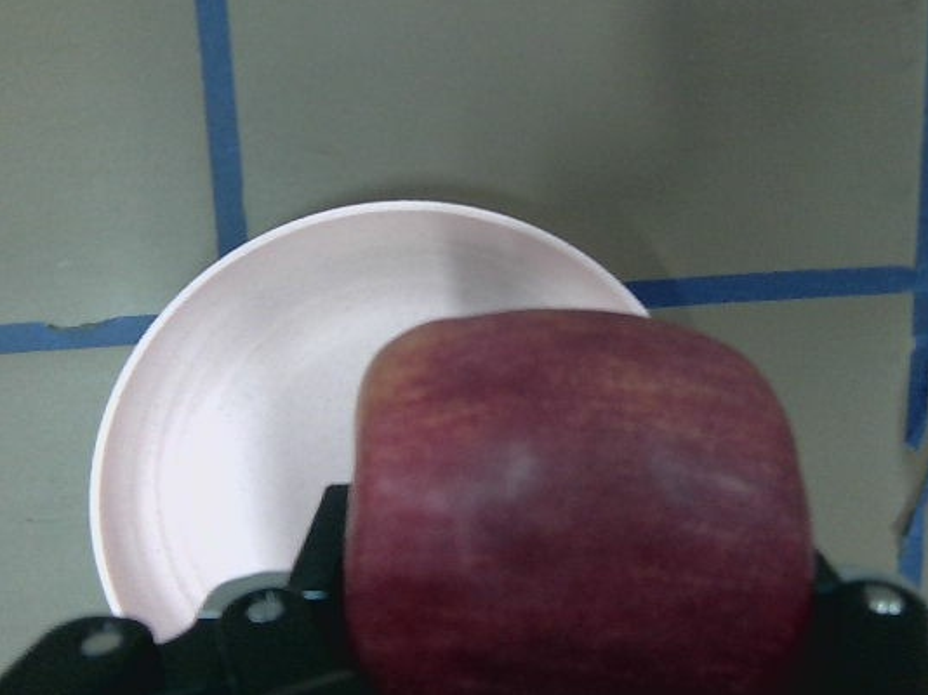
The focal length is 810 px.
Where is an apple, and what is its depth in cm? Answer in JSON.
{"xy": [581, 553], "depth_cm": 10.8}
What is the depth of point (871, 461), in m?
0.298
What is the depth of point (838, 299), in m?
0.286
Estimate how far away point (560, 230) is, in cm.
27.5
